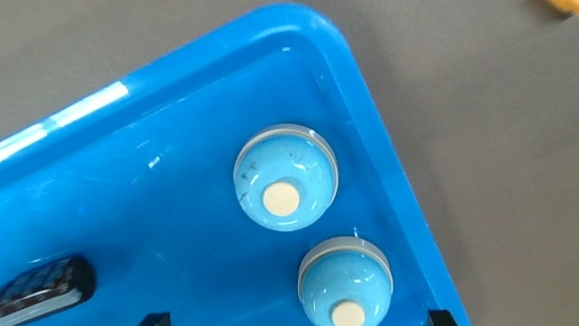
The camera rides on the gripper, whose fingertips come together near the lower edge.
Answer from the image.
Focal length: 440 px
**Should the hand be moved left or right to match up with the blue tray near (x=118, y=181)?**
Left

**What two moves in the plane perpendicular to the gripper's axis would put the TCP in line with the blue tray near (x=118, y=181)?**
Left: 123 millimetres / up: 33 millimetres

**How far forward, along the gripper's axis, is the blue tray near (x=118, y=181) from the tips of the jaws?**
Approx. 121 millimetres

